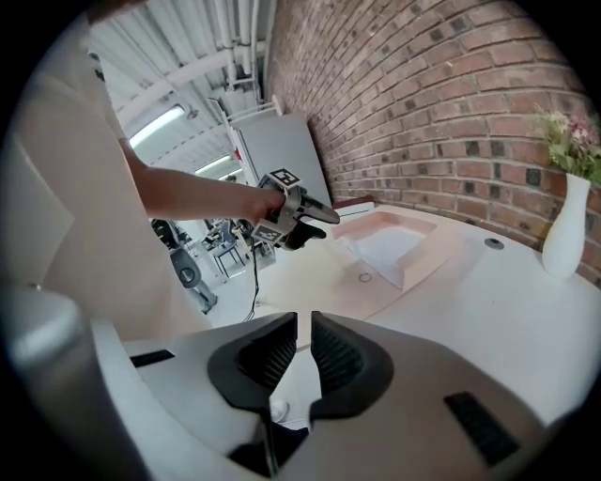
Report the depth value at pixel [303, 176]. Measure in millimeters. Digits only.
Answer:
1146
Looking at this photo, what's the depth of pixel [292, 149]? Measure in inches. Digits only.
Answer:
41.5
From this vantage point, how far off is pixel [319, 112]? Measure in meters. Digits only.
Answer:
0.868
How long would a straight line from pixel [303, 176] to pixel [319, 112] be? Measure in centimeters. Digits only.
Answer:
53.4
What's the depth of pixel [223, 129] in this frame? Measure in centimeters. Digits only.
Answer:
283.3
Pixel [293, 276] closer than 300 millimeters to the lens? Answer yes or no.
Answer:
No
